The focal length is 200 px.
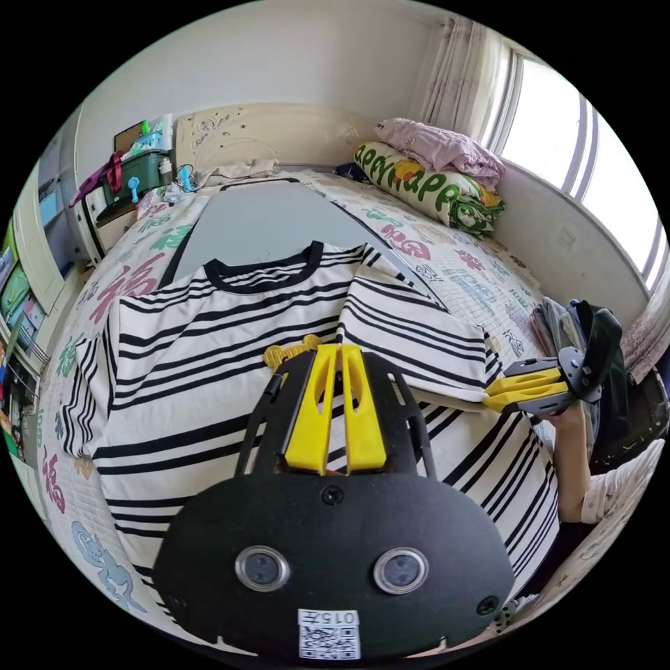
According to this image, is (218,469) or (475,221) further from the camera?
(475,221)

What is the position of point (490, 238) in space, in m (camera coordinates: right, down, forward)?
(1.171, -0.796, 1.114)

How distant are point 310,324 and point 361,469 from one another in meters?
0.244

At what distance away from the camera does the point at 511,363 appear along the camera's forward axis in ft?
1.100

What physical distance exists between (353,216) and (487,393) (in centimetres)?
70.0

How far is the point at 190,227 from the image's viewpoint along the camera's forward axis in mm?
513

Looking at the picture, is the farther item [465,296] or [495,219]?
[495,219]

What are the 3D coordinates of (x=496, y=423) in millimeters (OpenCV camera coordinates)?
(249, 131, 232)

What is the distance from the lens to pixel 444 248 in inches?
25.99

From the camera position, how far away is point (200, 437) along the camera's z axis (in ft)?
0.568

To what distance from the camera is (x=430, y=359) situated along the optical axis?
0.933ft

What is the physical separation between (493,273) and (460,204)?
55.5 cm

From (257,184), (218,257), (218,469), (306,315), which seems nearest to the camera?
(218,469)

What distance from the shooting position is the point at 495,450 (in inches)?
8.12

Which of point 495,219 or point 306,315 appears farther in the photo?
point 495,219

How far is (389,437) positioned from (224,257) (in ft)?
1.547

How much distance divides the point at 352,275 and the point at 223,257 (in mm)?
296

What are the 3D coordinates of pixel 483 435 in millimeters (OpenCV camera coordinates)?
(210, 138, 219)

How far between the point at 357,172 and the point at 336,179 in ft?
0.862

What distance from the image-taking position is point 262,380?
0.229 metres

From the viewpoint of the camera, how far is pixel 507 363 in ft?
1.082

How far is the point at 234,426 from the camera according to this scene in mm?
190

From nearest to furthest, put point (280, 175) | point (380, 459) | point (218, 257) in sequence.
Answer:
point (380, 459) → point (218, 257) → point (280, 175)
